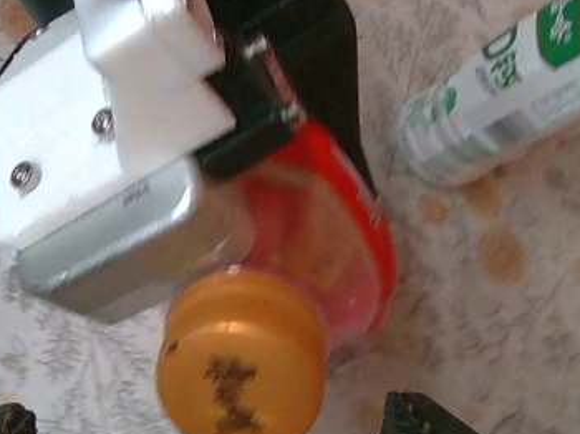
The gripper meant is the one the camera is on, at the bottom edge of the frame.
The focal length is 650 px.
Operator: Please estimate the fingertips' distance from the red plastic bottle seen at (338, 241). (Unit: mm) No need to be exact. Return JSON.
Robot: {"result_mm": 61}
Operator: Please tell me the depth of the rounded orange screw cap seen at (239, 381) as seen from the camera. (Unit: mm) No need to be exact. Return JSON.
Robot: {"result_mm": 110}
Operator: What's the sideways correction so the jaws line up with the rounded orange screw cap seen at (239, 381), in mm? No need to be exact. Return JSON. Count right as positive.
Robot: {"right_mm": 5}
